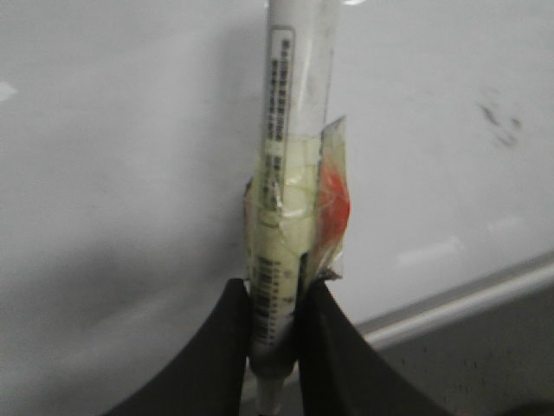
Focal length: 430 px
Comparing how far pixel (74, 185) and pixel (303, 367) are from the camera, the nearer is pixel (303, 367).
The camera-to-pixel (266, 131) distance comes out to 90mm.
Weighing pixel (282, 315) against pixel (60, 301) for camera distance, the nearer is pixel (282, 315).
